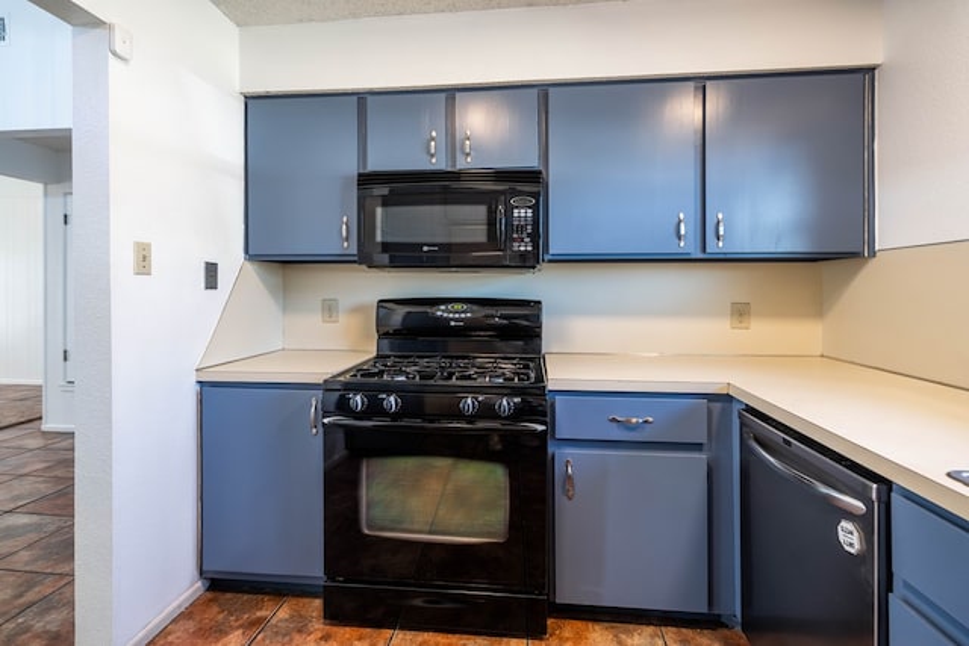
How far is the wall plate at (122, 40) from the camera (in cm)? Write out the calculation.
Edge pixels: (120, 26), (121, 60)
Real size ~ 10.2 cm
Size in pixels = sqrt((121 - 120)**2 + (60 - 26)**2) = 34 px
Focal length ~ 470 px
Distance from the camera = focal length * real size / size in pixels = 470 * 10.2 / 34 = 141.0 cm
